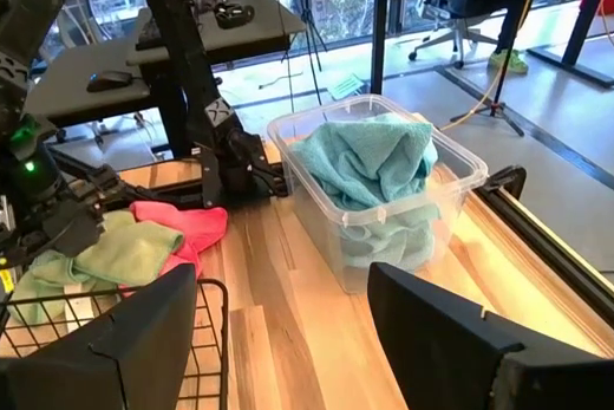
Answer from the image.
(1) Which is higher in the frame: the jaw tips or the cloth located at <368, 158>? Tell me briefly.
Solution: In the frame, the cloth located at <368, 158> appears higher than the jaw tips.
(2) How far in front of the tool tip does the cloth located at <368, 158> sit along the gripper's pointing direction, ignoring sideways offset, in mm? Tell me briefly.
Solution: 336 mm or so.
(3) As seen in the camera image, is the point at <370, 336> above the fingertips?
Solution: No.
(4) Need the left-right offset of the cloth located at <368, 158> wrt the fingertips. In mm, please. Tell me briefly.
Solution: Should be 123 mm to the right.
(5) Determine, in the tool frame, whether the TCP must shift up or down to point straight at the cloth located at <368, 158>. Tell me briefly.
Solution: It's down in the gripper's frame.
